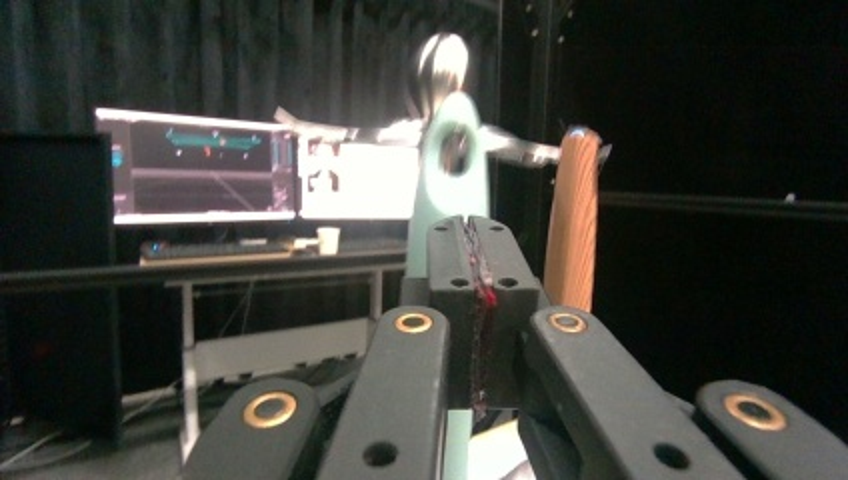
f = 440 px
Prompt: Determine whether the monitor near <201, 167> is narrower than 1.7 feet.
Response: Yes

